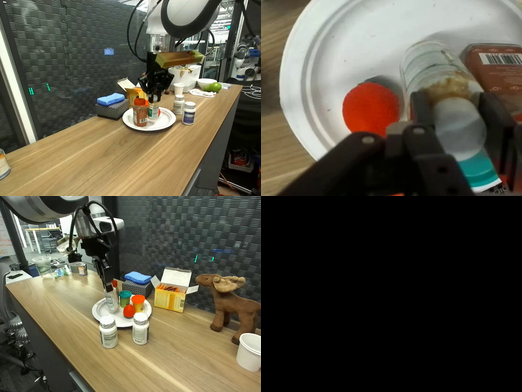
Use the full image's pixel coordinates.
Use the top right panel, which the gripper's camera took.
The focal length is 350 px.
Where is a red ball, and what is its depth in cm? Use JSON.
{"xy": [369, 108], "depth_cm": 25.0}
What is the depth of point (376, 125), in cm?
24.8
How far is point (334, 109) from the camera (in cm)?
29.3
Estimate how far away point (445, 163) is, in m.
0.10
